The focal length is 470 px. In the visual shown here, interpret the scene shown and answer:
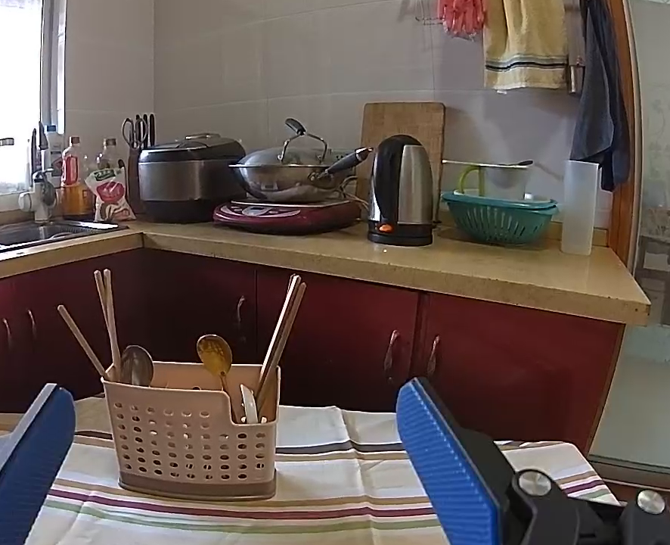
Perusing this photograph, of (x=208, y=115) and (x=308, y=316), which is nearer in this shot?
(x=308, y=316)

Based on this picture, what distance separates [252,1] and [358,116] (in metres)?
0.607

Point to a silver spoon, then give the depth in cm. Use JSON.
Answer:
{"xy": [136, 362], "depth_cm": 45.8}

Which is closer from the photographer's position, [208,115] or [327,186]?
[327,186]

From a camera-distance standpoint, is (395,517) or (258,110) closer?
(395,517)

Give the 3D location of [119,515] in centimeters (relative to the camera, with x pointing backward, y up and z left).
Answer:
(-40.6, -26.5, 21.7)

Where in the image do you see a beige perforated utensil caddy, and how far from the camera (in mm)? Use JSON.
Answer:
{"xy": [193, 446], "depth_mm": 442}

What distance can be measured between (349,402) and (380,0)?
115.5 cm

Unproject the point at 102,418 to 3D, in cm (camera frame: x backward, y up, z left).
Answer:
(-61.5, -22.6, 34.4)

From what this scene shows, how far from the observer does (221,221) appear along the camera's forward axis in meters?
1.133

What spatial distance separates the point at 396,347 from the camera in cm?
84.4

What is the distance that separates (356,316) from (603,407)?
50.9 cm

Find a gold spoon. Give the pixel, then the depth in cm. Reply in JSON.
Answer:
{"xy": [215, 354], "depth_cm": 46.7}

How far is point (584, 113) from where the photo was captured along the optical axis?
0.997 m

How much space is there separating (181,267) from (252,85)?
0.806 metres

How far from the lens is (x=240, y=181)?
1191 millimetres

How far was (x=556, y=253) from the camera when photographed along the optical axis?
977 mm

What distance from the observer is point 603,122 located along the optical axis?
3.194ft

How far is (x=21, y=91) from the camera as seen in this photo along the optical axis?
1296 mm

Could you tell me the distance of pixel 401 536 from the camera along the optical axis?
0.427m
